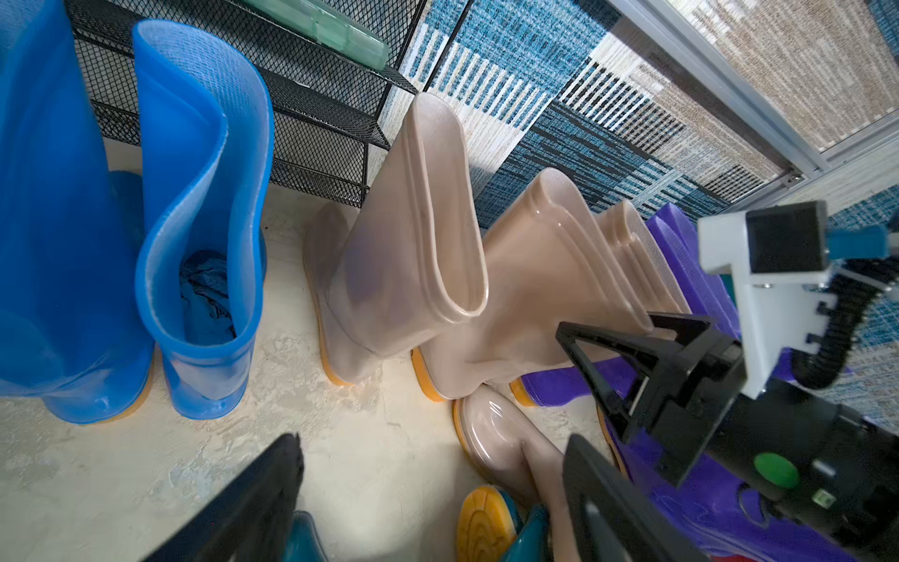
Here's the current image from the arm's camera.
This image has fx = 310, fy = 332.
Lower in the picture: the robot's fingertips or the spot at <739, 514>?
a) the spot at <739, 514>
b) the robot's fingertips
a
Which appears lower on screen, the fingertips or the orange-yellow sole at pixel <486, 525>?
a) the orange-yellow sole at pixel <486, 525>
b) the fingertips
a
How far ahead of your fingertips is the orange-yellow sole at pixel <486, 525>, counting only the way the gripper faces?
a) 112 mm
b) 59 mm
a
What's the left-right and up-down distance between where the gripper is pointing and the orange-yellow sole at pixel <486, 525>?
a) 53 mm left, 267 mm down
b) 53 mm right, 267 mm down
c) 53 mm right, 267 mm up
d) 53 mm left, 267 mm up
b
